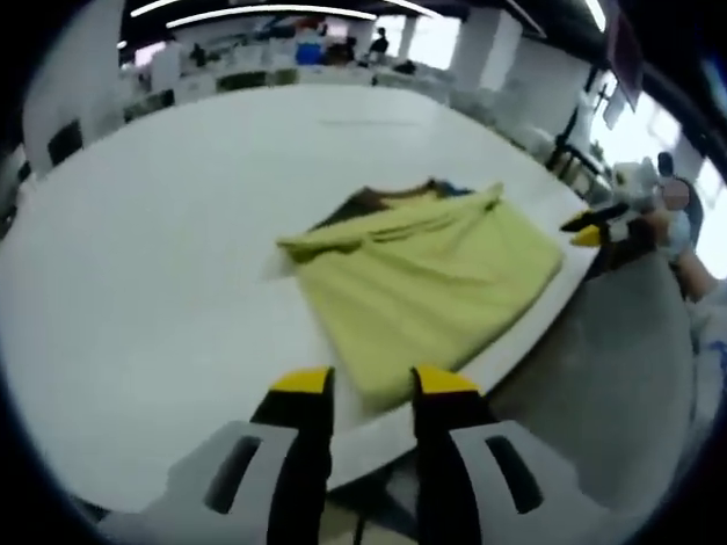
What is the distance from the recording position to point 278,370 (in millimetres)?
161

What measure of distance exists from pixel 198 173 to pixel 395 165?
32.8 cm

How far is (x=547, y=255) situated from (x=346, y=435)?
0.36m

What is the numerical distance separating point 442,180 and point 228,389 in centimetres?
38.4

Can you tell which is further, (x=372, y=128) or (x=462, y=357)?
(x=372, y=128)

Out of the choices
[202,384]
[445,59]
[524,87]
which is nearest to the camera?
[202,384]

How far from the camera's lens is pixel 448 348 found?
184mm

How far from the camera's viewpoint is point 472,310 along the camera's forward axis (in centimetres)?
21.7

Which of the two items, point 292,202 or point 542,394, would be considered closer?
point 542,394

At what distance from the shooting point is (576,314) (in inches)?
9.59

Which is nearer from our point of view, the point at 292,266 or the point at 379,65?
the point at 292,266

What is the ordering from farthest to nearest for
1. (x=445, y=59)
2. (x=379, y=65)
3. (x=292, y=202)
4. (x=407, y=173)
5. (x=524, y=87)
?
(x=445, y=59) > (x=524, y=87) > (x=379, y=65) > (x=407, y=173) > (x=292, y=202)

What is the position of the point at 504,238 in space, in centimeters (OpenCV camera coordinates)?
(20.0, -4.7, 30.5)

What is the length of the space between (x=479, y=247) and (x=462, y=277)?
6.8 centimetres

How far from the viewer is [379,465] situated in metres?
0.13

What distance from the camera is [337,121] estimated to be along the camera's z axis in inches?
19.80

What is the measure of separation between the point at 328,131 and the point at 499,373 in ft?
1.67

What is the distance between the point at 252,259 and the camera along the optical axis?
22.0 cm

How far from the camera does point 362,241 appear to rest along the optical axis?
234 mm

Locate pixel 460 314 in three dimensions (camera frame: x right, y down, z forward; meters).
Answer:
(0.089, 0.039, 0.211)

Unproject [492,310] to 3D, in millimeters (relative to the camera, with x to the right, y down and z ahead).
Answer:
(127, 38, 220)

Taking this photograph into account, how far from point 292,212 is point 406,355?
19.6 cm

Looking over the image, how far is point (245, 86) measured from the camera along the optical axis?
2.11m
